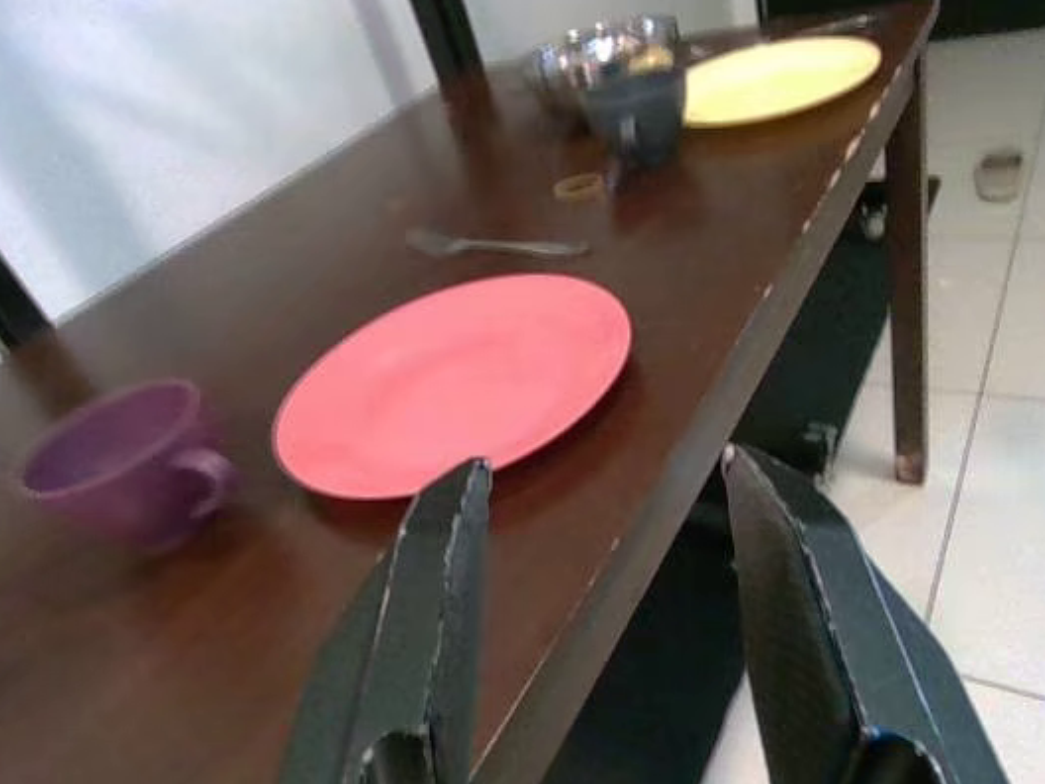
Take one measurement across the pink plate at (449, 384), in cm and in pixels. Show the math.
Physical span ≈ 19.8 cm
Edge pixels: (275, 437), (630, 331)
Span in the image = sqrt((630 - 275)^2 + (437 - 331)^2) = 370 px
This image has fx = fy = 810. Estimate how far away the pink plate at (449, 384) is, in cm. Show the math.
Distance from the camera = focal length * physical span / span in the image = 810 * 19.8 / 370 = 43.3 cm
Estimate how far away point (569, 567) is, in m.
0.317
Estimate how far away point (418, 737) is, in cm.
6.5
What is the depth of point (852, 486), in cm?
120.0
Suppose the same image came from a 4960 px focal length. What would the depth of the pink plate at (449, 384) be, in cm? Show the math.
Distance from the camera = focal length * physical span / span in the image = 4960 * 19.8 / 370 = 265.4 cm
